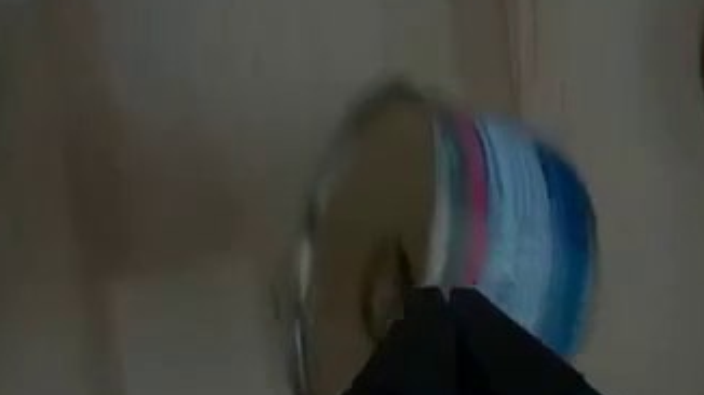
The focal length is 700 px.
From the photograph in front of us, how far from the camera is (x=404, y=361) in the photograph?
0.077 m

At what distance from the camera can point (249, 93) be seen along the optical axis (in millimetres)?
206

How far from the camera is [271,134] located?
0.682ft

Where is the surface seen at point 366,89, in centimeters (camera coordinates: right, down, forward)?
(0.4, -3.3, 21.4)

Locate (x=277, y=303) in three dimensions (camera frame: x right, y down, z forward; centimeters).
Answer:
(-2.2, 3.2, 21.2)

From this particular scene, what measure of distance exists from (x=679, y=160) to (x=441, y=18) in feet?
0.333

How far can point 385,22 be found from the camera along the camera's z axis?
8.46 inches

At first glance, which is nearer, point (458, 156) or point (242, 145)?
point (458, 156)

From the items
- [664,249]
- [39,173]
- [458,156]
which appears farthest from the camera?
[664,249]

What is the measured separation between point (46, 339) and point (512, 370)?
159mm

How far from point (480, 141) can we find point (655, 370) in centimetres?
15.3

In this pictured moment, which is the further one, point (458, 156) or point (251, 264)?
point (251, 264)

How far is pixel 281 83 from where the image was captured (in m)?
0.208

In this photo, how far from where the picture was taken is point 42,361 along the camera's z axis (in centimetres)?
19.6

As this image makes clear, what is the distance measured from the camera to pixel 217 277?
0.678ft

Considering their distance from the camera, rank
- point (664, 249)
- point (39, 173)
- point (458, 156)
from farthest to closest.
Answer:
point (664, 249) → point (39, 173) → point (458, 156)

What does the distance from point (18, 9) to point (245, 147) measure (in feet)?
0.228

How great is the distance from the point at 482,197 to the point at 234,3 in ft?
0.344

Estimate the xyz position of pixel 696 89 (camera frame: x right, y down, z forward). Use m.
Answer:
(0.122, -0.038, 0.246)

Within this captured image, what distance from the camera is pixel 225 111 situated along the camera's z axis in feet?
0.670

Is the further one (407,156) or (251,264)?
(251,264)

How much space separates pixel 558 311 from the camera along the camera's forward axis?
0.142m

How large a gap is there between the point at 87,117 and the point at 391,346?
14.2 cm
